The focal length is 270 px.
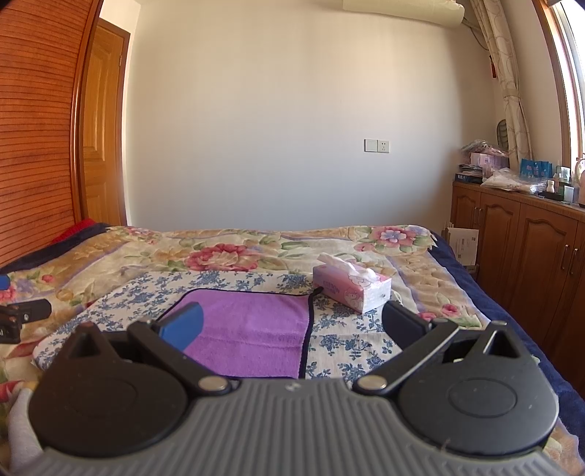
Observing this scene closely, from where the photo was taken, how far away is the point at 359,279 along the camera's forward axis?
506 mm

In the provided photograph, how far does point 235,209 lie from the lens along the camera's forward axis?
1.827 m

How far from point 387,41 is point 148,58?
179.9 cm

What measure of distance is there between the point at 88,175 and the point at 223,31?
1.384 m

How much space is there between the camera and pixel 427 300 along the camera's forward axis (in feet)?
1.831

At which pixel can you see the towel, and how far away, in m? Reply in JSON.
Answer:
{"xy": [252, 326], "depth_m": 0.444}

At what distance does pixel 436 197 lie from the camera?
65.80 inches

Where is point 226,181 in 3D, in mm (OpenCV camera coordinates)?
(-463, -399, 1780)

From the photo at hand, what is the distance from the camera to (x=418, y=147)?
5.242 ft

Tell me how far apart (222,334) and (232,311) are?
0.274ft

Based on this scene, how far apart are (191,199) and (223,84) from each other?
850mm

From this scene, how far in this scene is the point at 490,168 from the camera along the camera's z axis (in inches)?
49.85

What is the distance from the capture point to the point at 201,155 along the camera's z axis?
174.2 centimetres

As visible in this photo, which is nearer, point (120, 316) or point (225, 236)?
point (120, 316)

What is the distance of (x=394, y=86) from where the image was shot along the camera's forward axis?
150.2cm

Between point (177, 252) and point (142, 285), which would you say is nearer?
point (142, 285)

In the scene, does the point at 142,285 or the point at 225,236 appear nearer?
the point at 142,285

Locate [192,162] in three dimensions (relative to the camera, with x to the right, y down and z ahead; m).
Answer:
(-0.717, -0.548, 1.759)
